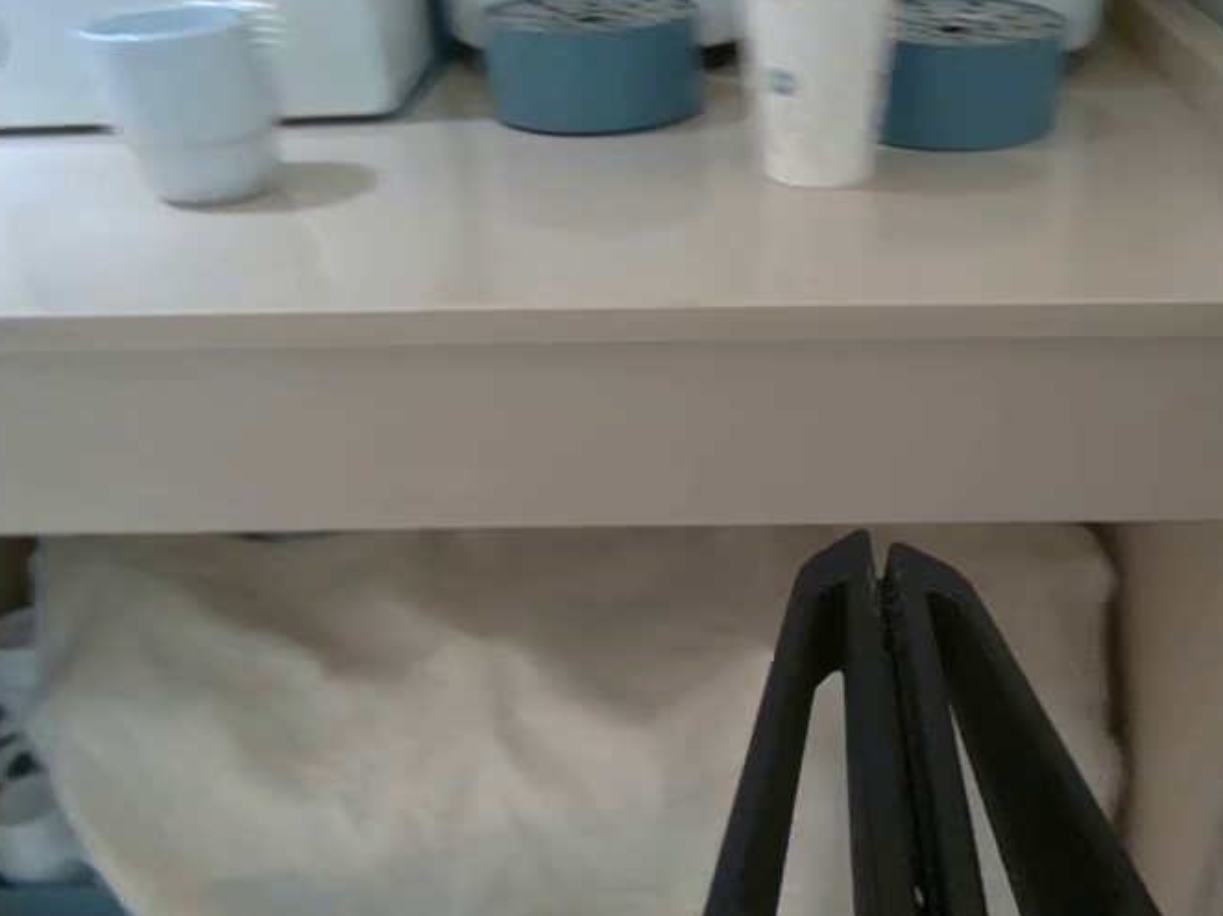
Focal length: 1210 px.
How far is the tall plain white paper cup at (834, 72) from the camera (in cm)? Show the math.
True size ~ 6.2 cm
Edges: (749, 72), (887, 72)
Size in pixels = 887 - 749 = 138 px
Distance from the camera = focal length * true size / size in pixels = 1210 * 6.2 / 138 = 54.4 cm
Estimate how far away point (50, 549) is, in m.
0.834
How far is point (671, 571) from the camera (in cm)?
81.1
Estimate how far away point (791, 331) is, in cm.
46.8
